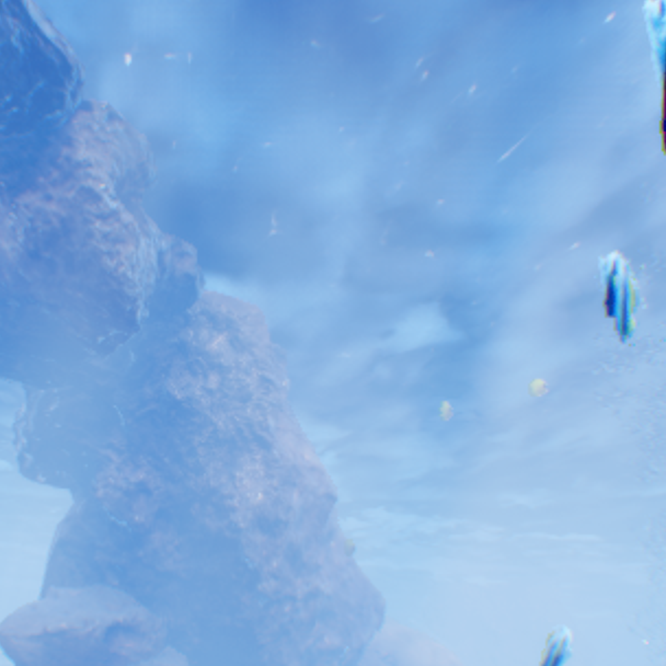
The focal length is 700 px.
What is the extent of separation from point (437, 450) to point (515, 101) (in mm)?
17488

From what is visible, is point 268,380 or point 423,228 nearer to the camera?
point 423,228

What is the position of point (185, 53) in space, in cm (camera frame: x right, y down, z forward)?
(-249, -449, 1161)

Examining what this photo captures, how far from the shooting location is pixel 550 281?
1768 centimetres

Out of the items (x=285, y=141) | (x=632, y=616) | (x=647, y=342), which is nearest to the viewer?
(x=285, y=141)

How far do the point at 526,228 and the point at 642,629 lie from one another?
68.1 m

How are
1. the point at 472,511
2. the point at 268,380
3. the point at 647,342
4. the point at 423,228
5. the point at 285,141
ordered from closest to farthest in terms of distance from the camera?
the point at 285,141 < the point at 423,228 < the point at 268,380 < the point at 647,342 < the point at 472,511

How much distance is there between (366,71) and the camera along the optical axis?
12133 mm

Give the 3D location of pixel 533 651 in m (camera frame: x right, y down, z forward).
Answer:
(13.17, 21.87, 49.31)

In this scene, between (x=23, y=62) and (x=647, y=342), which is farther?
(x=647, y=342)

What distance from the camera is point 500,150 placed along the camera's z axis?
13.8 meters

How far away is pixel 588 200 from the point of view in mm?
15151

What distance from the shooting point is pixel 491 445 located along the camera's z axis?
27.6 meters

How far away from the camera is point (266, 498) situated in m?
16.4

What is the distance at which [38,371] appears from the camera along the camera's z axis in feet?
52.1

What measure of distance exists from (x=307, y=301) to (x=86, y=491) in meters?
7.76

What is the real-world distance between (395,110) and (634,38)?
3.50 metres

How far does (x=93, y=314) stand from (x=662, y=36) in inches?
461

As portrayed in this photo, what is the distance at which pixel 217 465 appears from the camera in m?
16.5

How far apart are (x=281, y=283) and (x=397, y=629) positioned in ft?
54.1

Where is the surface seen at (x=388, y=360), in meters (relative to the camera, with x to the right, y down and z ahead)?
(1.45, 0.91, 21.35)

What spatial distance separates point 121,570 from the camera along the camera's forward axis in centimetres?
1662

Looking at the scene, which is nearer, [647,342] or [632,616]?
[647,342]
